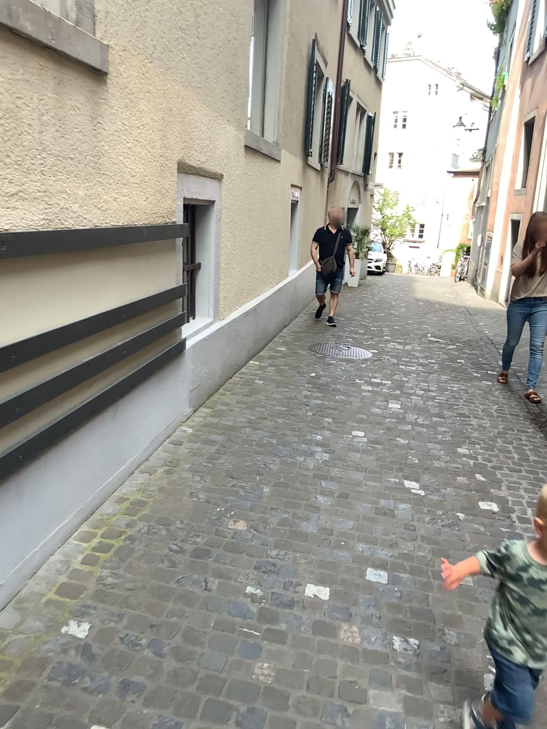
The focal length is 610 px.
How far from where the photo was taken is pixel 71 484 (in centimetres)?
249

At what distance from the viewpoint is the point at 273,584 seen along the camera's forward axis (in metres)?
2.41

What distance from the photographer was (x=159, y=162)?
10.7 ft

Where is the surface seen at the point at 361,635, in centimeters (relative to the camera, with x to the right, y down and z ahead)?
(32, 100, 218)

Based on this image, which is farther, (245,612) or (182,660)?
(245,612)

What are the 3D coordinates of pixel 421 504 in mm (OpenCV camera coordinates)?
(790, 781, 3213)

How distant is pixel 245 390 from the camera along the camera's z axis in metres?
4.91

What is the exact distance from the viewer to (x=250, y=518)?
2896 mm

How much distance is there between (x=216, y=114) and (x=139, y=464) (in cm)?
252

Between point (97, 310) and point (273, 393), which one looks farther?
point (273, 393)

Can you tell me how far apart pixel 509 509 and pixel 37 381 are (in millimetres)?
2501

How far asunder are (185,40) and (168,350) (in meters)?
1.81

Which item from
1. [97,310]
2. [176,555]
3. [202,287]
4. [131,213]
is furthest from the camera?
[202,287]

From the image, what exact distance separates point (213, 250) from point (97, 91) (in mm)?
2197

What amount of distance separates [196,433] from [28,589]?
1795 mm

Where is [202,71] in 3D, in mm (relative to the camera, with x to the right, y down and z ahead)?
(-445, -1814, 3859)

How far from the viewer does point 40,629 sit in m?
1.99

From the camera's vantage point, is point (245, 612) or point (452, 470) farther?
point (452, 470)

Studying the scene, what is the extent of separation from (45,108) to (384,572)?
2.23m

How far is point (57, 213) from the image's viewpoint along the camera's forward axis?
2.28 meters

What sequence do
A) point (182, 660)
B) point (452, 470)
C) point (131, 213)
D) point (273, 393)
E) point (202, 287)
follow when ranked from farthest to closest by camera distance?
point (273, 393) > point (202, 287) > point (452, 470) > point (131, 213) > point (182, 660)

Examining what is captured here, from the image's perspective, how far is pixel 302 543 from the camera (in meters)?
2.72

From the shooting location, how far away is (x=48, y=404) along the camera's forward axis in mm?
2273
